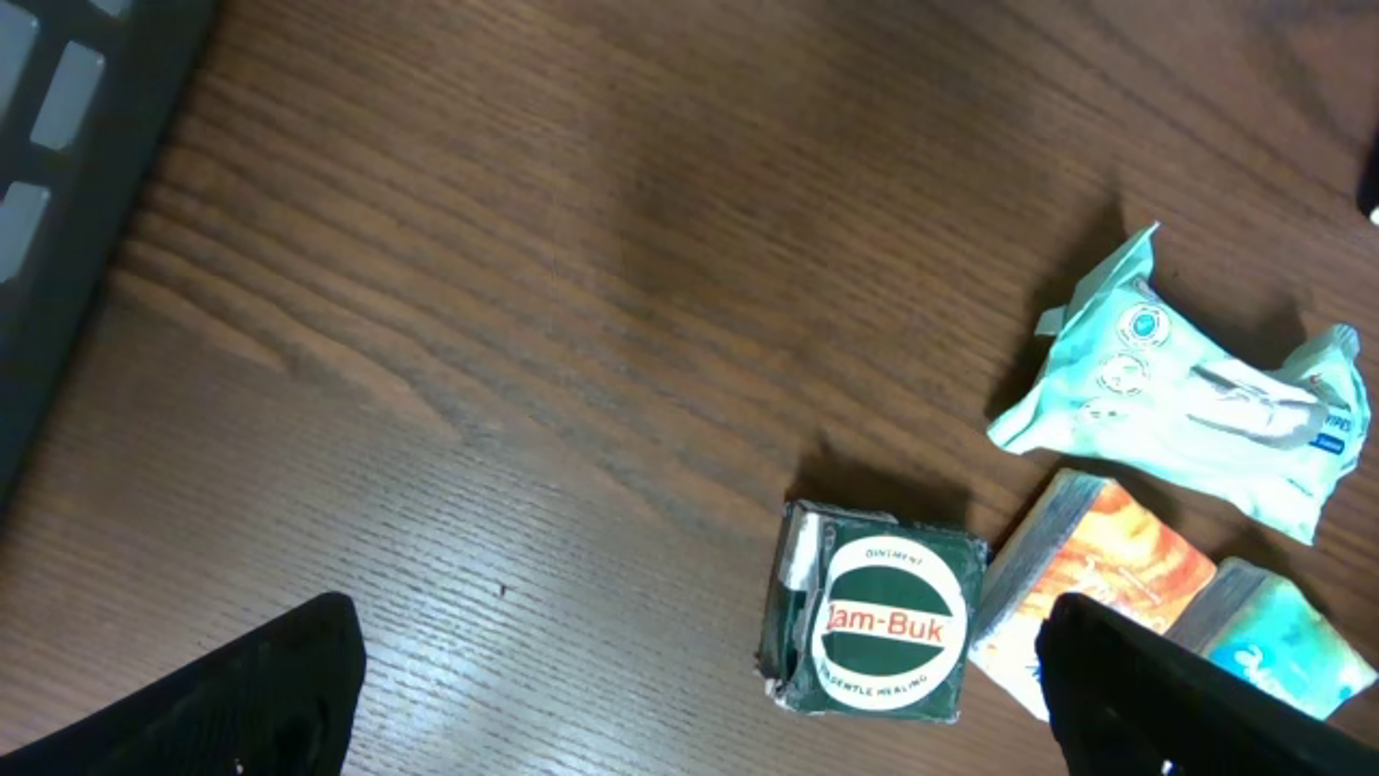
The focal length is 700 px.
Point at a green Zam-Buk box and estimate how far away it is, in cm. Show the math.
Location: (878, 578)
Edge pixels: (767, 599), (968, 636)
Span in the image = √((968 − 767)² + (636 − 599)²) = 204 px
True span ≈ 6.4 cm
Distance from the camera = focal length × true span ÷ span in the image = 700 × 6.4 ÷ 204 = 22.0 cm
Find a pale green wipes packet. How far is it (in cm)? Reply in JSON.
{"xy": [1147, 399], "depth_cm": 21.2}
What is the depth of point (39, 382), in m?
0.213
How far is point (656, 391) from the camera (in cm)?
23.7
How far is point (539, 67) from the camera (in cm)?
22.9
